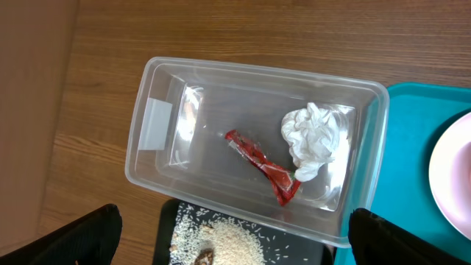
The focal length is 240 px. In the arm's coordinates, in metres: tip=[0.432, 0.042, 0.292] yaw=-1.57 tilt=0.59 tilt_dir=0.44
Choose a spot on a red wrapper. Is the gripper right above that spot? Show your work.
Red wrapper: pixel (285, 184)
Spot straight below the gripper: (285, 169)
Error right in the image ≈ 0.000 m
Error up in the image ≈ -0.023 m
Image right, in the arm's axes = (cos(yaw), sin(yaw)) = (cos(-1.57), sin(-1.57)) = (0.001, -1.000)
Image up, in the arm's axes = (-sin(yaw), cos(yaw)) = (1.000, 0.001)
Move = error right · image right + error up · image up = 0.000 · (0.001, -1.000) + (-0.023) · (1.000, 0.001) = (-0.023, 0.000) m
Goal = tip + move = (0.432, 0.042) + (-0.023, 0.000) = (0.409, 0.042) m
Distance to move = √((-0.023)² + 0.000²) = 0.023 m
Lined up (within 0.02 m)? 0.023 ≥ 0.02, so no
